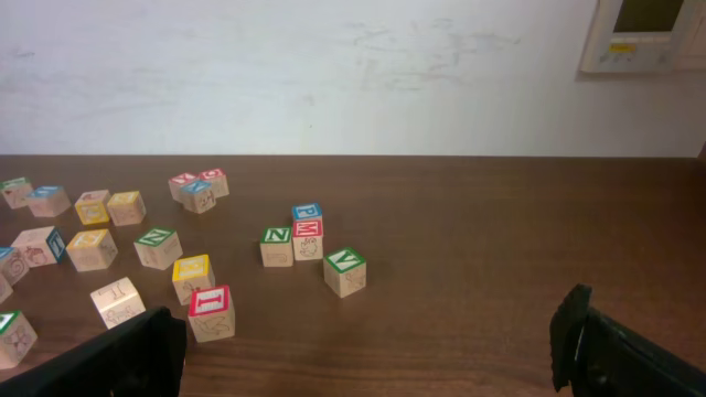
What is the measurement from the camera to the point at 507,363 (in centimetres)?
27.5

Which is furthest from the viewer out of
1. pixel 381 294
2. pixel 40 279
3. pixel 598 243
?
pixel 598 243

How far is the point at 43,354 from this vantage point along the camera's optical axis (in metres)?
0.29

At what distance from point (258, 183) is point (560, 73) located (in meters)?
0.51

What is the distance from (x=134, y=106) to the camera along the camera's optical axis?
0.60m

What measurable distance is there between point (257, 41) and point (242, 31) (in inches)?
1.02

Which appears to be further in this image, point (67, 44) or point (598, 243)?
point (67, 44)

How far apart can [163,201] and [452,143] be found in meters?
0.47

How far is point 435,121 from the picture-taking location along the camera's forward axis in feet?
1.99

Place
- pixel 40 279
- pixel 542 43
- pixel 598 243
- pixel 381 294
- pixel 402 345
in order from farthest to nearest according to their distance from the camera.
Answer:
pixel 542 43 → pixel 598 243 → pixel 40 279 → pixel 381 294 → pixel 402 345

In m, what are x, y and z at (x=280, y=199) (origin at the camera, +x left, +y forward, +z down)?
(0.096, 0.500, 0.002)

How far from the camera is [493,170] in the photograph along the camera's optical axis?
1.913 ft

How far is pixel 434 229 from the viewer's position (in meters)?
0.43

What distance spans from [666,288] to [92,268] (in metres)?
0.58

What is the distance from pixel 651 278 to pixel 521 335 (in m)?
0.17

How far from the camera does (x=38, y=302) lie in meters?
0.33

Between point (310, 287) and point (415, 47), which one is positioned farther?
point (415, 47)

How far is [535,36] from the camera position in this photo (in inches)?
21.28

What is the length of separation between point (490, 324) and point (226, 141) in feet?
1.68

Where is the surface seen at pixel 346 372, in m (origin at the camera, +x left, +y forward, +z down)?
(0.002, 0.270, 0.132)

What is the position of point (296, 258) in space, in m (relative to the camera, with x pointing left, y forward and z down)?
(0.057, 0.383, 0.065)

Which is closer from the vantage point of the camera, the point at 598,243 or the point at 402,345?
the point at 402,345

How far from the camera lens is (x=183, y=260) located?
338 millimetres
